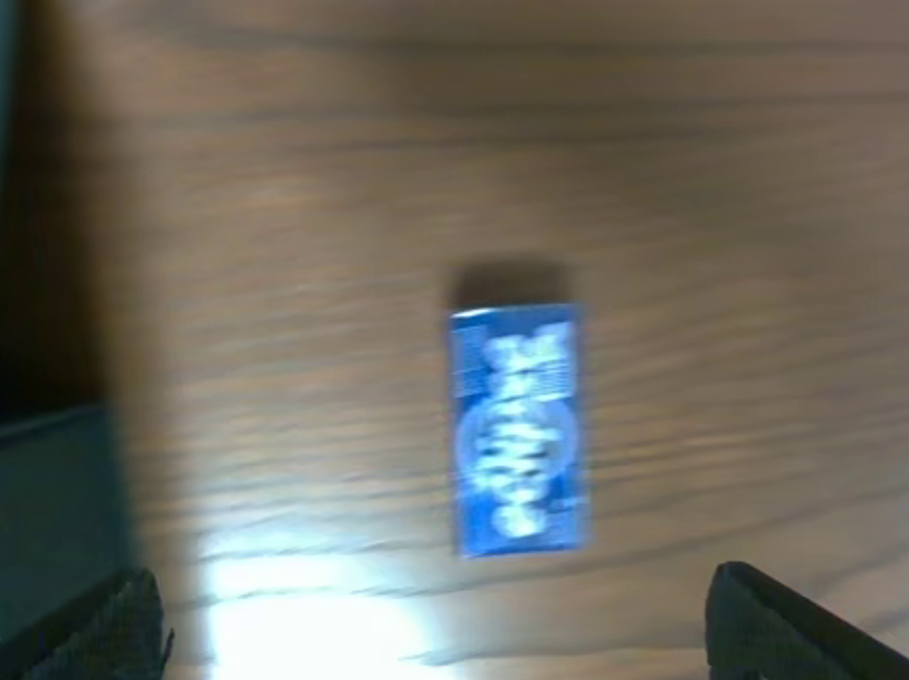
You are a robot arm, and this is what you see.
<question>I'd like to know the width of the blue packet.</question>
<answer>0.039 m</answer>
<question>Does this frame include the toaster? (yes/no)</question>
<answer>no</answer>
